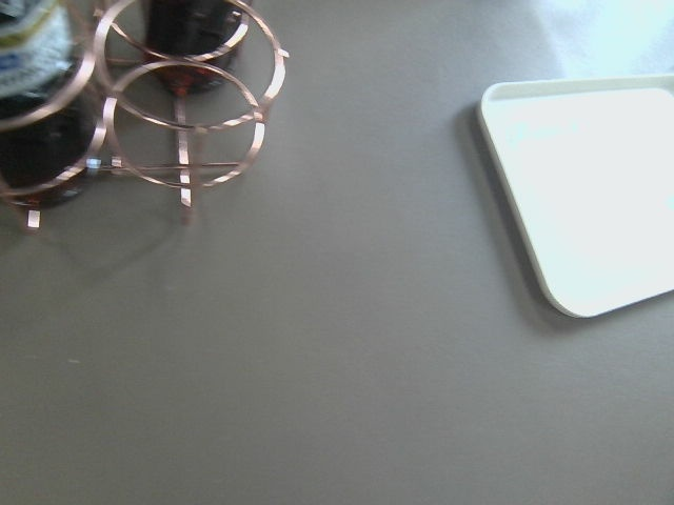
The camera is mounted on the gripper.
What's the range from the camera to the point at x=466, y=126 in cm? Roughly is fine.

~42 centimetres

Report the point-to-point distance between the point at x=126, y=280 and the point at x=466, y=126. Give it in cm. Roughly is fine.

~30 centimetres

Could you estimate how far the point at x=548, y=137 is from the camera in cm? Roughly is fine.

~44 centimetres

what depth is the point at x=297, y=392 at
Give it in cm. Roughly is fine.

~31 centimetres

